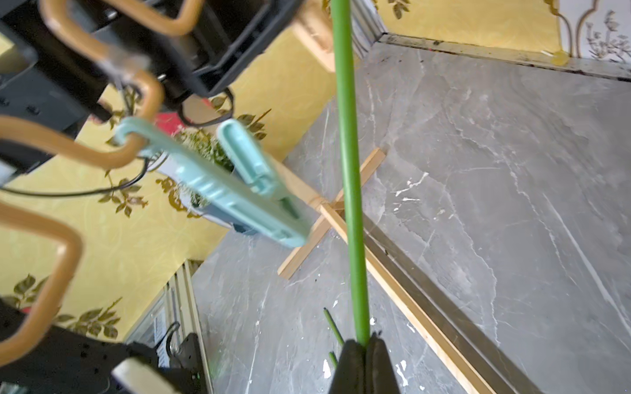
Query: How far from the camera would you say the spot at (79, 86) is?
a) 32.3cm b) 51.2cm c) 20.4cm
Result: c
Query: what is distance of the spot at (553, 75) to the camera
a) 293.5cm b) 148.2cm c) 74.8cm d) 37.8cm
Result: d
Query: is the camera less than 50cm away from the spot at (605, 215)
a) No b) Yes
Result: b
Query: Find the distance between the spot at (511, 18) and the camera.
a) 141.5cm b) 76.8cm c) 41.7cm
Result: c
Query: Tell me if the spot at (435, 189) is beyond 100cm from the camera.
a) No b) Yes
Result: a
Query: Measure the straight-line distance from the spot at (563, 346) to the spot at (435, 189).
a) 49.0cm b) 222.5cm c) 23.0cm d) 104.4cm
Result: c
